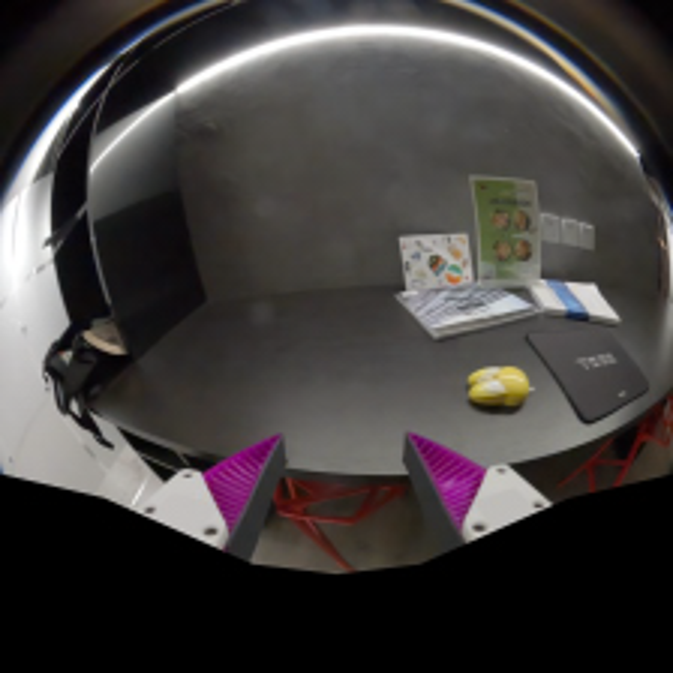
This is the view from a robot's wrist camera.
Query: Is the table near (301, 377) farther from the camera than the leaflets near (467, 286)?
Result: nope
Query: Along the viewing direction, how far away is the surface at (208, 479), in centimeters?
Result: 9 cm
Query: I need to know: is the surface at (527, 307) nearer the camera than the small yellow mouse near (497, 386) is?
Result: nope
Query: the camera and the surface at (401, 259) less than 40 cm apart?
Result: nope
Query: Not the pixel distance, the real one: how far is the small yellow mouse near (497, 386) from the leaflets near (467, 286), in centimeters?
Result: 44 cm
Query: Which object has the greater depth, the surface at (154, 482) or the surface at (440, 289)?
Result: the surface at (154, 482)
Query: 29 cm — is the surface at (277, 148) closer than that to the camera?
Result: nope
